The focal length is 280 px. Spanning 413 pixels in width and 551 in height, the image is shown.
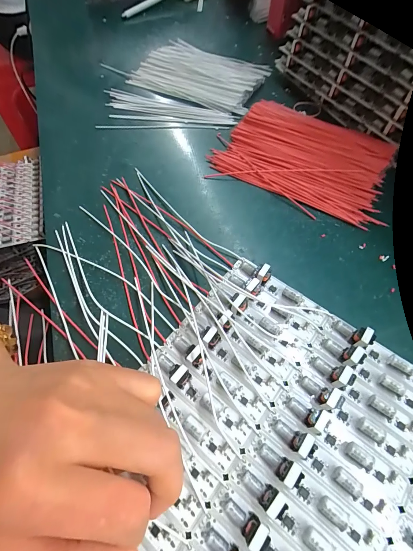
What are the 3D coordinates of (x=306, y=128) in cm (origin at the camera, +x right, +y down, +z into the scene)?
(10.1, -14.9, 28.2)

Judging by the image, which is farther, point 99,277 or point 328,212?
point 328,212

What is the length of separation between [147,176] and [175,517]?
251 mm

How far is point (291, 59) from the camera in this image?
32.3cm

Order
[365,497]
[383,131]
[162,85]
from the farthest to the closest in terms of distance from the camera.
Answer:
[162,85], [383,131], [365,497]

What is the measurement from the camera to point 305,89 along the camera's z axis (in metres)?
0.331

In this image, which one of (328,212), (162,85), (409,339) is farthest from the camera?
(162,85)

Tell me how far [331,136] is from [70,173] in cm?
25.8

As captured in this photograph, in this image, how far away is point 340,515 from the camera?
132 millimetres

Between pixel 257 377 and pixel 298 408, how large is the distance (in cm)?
2.8

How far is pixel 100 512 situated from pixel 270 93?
396 millimetres

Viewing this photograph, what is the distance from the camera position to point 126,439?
0.355ft

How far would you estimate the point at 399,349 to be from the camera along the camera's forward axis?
18.2 cm

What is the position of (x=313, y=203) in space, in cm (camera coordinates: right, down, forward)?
(9.5, -6.3, 24.5)

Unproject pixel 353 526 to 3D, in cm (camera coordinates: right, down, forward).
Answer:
(7.2, 12.3, 13.6)

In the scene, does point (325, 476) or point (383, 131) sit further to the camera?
point (383, 131)

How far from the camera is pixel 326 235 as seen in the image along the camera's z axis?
0.747 feet

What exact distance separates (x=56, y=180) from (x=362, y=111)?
0.311 metres

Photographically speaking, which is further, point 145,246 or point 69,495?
point 145,246

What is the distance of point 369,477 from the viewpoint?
0.146m

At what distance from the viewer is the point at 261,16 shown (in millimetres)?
411

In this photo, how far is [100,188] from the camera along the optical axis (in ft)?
0.834

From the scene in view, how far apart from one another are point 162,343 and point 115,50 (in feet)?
1.585
